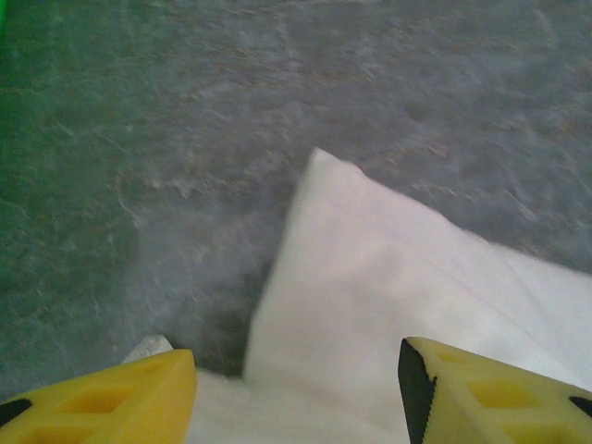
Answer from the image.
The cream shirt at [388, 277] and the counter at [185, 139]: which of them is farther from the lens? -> The counter.
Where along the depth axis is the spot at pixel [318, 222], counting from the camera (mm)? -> Approx. 136 millimeters.
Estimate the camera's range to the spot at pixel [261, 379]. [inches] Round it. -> Approx. 6 inches.
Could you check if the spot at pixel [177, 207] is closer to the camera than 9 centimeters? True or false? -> False.
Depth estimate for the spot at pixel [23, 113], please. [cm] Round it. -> Approx. 17 centimeters.
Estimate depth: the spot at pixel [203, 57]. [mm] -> Approx. 182 millimeters.
